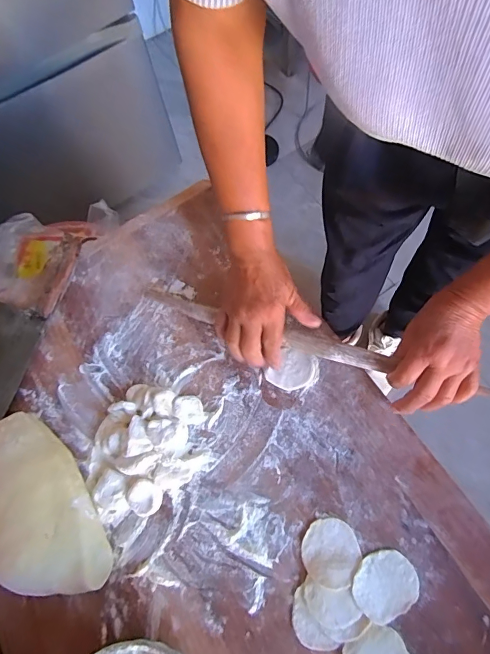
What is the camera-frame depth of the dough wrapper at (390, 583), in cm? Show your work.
Opposite edges: (385, 549), (385, 625)
True size parallel to the image plane ≈ 7.7 cm
Size in the image = 625 - 549 = 76 px
Focal length ≈ 420 px
Distance from the camera = focal length · true size / size in the image = 420 · 7.7 / 76 = 42.6 cm
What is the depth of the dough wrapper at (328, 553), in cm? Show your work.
Opposite edges: (332, 517), (332, 589)
True size parallel to the image plane ≈ 7.6 cm
Size in the image = 589 - 517 = 72 px
Distance from the camera = focal length · true size / size in the image = 420 · 7.6 / 72 = 44.3 cm
